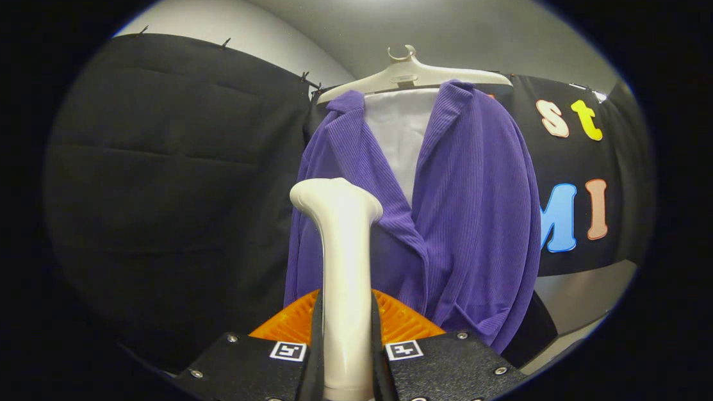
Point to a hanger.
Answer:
(409,75)

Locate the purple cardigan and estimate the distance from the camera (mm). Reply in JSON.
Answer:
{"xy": [473, 218], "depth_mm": 211}

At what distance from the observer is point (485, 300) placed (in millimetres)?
197

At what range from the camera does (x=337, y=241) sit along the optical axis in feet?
0.459

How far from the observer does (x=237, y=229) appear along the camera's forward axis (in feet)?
2.277

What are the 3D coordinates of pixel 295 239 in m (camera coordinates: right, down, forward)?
(-0.104, 0.077, 0.342)

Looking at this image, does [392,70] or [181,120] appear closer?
[392,70]

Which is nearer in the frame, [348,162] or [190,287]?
[348,162]

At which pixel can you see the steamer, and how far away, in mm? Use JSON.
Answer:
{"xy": [343, 268], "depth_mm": 126}

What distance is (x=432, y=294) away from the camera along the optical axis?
0.214 metres

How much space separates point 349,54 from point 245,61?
216.8cm

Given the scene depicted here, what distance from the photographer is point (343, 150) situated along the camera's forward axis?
0.884 ft

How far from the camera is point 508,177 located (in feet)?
0.690

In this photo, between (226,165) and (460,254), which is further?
(226,165)

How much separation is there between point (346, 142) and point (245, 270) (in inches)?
28.79

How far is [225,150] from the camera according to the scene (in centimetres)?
64.7

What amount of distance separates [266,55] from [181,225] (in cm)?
176.0

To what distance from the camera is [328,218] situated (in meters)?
0.153

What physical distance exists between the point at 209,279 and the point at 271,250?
30.4 cm

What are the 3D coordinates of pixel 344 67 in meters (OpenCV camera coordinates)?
(-0.142, -2.252, 2.512)
